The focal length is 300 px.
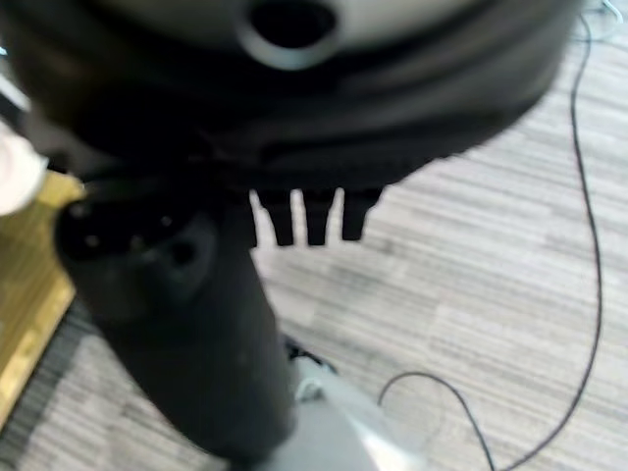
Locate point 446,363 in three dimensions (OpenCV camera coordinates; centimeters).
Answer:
(22.1, 20.1, 50.4)

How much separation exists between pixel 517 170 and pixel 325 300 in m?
0.474

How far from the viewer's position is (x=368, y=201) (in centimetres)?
9.9

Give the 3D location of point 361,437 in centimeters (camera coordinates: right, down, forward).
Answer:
(2.8, 12.1, 18.7)

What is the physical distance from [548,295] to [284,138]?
637 millimetres

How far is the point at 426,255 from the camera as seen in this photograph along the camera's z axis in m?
0.567

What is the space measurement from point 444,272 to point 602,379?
0.937 feet

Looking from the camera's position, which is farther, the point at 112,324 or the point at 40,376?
the point at 40,376

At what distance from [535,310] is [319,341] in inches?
15.03

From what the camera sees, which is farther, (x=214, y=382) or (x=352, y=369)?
(x=352, y=369)

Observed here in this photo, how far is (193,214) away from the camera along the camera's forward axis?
7.3 cm

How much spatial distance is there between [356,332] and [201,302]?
0.479 m

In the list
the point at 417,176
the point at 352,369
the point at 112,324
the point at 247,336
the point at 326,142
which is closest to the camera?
the point at 326,142

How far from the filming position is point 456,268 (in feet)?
1.822

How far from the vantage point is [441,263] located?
1.838 ft

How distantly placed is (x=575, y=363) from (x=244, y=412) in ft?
1.932

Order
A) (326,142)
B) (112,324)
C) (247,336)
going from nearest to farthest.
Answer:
1. (326,142)
2. (112,324)
3. (247,336)

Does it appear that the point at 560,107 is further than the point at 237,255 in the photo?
Yes

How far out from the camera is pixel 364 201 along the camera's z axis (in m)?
0.099

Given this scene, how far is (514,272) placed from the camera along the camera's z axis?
1.787ft

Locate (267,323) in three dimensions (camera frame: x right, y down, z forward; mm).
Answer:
(-20, 31, 117)

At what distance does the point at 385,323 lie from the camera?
533mm

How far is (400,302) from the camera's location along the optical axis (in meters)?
0.543
